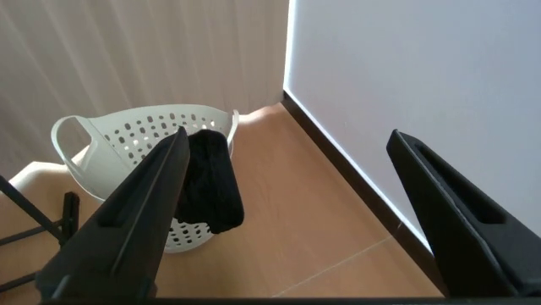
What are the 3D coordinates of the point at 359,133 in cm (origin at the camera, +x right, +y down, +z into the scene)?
(30.2, -6.9, 92.9)

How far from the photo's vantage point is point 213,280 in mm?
805

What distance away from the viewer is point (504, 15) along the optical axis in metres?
0.476

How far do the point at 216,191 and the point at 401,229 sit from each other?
62.1 centimetres

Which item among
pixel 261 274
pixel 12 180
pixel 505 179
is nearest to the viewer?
pixel 505 179

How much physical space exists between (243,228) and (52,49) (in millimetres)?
810

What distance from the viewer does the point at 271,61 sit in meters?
1.192

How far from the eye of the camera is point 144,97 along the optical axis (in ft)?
3.376

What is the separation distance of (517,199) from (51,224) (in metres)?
1.162

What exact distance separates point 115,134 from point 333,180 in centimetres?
78.1

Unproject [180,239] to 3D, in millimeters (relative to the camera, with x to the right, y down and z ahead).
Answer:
(-253, 240, 763)

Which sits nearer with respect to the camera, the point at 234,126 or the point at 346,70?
the point at 234,126

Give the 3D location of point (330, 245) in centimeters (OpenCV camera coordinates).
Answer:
(19.6, 29.8, 89.1)

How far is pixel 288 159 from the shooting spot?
3.772ft

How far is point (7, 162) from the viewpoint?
0.980m

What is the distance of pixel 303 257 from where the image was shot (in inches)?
33.79

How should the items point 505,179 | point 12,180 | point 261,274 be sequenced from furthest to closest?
point 12,180 → point 261,274 → point 505,179

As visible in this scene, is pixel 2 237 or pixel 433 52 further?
pixel 2 237

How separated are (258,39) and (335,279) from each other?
908 millimetres

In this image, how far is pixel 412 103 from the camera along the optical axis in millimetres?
701

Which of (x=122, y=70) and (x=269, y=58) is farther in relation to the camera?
(x=269, y=58)

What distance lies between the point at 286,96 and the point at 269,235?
2.317 ft

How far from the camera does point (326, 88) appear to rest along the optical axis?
102.8cm
